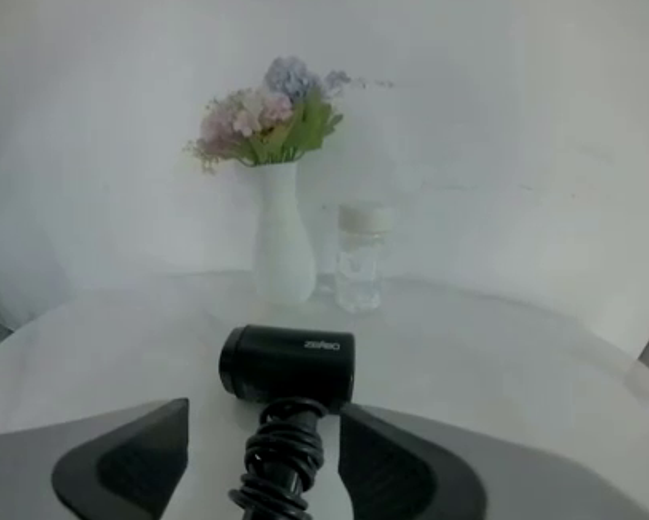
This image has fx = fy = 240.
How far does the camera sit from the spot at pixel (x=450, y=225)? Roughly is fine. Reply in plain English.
16 inches.
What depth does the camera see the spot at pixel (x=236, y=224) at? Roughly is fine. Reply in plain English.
17 inches.
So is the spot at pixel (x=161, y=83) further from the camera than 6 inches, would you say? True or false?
True
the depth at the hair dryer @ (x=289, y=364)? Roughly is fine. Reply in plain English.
The depth is 7 inches.
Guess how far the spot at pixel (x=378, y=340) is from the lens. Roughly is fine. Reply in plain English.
The depth is 12 inches.
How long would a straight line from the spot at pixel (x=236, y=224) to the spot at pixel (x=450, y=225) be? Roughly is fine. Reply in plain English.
~15 inches
